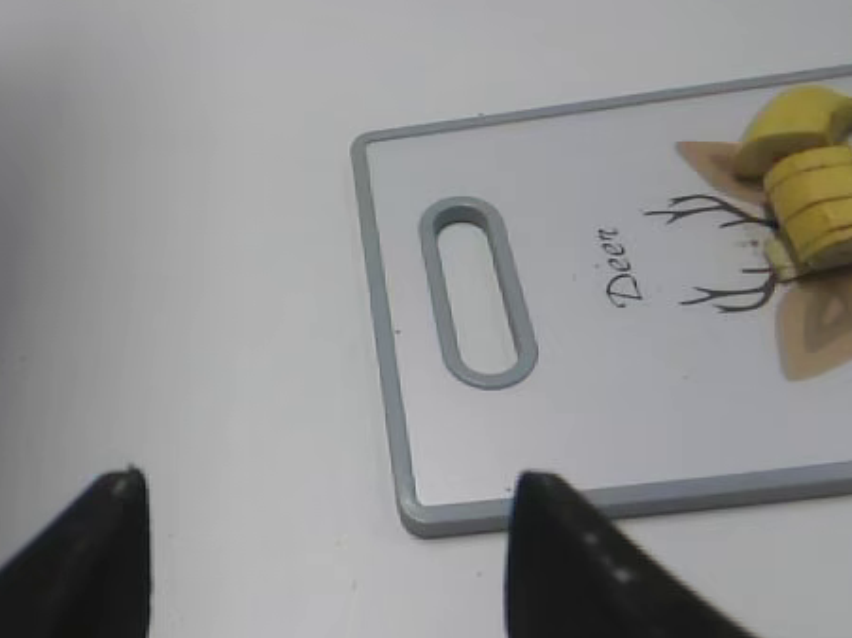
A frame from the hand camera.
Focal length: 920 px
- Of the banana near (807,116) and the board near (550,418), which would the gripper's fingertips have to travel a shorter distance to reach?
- the board
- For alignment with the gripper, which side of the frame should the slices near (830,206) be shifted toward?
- left
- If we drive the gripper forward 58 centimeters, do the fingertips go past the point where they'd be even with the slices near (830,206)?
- yes
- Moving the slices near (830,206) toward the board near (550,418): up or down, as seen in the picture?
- down
